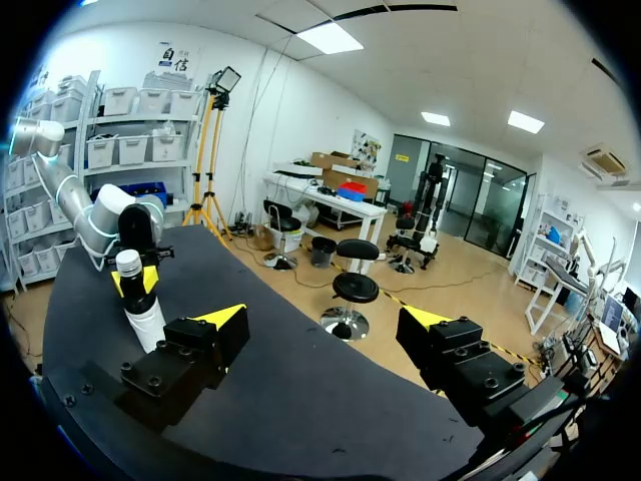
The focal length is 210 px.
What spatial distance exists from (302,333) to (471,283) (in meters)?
2.861

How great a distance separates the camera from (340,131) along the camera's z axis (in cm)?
326.9

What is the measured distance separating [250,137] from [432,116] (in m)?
3.227

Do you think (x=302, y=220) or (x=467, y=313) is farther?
(x=302, y=220)

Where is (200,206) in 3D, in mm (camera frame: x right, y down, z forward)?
(-1174, -315, 1708)

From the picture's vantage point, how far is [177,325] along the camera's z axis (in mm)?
75

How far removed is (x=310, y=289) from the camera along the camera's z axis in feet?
5.919

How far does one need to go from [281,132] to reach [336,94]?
125.0 centimetres

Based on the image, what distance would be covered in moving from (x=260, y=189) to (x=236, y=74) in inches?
62.72

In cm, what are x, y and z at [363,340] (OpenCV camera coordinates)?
(25.2, 68.6, 132.7)

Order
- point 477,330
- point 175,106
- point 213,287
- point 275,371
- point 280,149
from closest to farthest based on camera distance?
point 477,330 < point 275,371 < point 213,287 < point 175,106 < point 280,149

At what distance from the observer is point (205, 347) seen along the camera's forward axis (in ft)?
0.230

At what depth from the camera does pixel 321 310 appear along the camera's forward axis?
1.557 meters

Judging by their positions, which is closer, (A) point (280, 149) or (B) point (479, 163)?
(A) point (280, 149)

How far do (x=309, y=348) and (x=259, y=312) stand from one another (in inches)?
5.66

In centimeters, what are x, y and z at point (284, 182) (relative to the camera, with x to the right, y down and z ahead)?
(-44.5, -62.0, 218.1)

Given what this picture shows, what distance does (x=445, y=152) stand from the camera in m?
3.995

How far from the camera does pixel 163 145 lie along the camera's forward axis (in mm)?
1186

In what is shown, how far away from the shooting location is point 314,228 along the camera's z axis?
3.157 m

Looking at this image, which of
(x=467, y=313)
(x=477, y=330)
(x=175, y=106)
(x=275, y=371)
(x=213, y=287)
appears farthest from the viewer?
(x=467, y=313)

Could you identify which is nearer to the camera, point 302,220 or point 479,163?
point 302,220

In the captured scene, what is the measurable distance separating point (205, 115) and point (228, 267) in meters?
1.502

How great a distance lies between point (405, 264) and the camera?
249.2cm
